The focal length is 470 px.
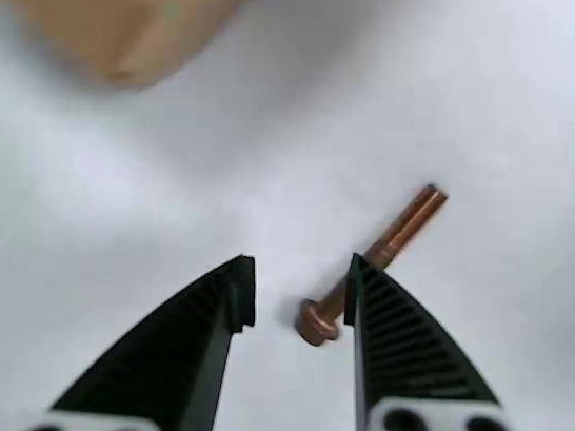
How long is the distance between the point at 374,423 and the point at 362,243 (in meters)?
0.110

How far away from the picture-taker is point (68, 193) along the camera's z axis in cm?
18.1

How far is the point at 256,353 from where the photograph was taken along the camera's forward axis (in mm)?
205

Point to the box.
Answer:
(124, 16)

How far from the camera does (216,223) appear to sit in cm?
18.3

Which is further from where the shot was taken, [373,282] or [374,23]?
[374,23]

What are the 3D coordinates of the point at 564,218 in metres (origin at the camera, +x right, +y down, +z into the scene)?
(0.101, 0.001, 0.175)

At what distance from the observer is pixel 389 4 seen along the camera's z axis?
0.492ft

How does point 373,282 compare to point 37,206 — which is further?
point 37,206

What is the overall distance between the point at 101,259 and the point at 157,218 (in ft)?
0.101

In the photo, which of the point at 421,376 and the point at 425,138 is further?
the point at 425,138

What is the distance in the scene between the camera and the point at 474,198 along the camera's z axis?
0.174 m

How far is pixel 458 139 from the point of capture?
16.6 centimetres

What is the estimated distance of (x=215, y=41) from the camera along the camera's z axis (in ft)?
0.515

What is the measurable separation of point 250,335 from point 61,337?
3.24 inches

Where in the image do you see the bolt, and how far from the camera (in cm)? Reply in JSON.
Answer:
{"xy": [402, 231], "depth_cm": 17.5}

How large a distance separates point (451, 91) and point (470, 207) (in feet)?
0.142

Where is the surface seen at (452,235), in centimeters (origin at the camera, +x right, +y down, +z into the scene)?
(6.2, 0.7, 18.0)

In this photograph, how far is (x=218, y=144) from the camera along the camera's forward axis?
17.1cm
